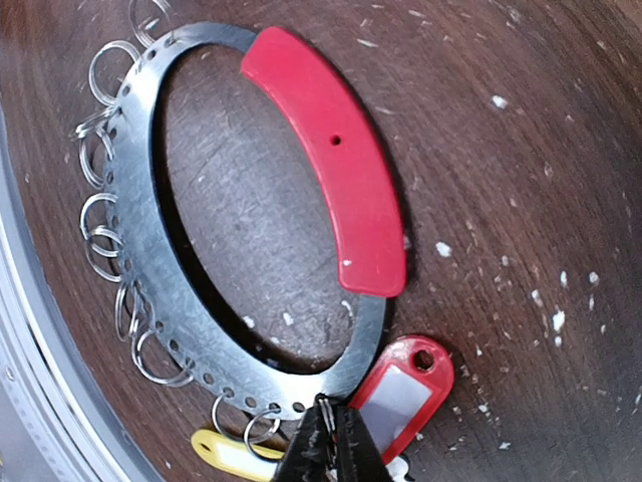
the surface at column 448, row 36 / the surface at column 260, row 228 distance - 7.6 centimetres
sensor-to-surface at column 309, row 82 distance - 8.5 centimetres
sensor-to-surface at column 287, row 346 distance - 9.9 centimetres
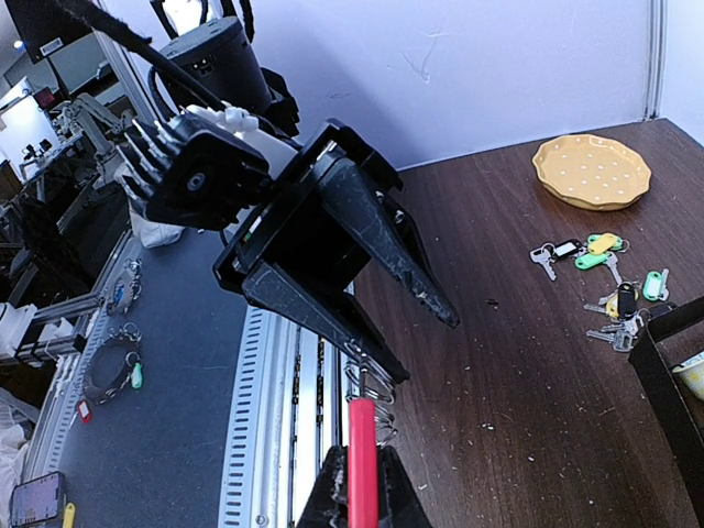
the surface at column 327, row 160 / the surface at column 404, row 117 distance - 55.9 centimetres
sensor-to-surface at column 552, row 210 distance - 48.0 centimetres
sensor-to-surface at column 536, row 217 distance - 48.1 centimetres
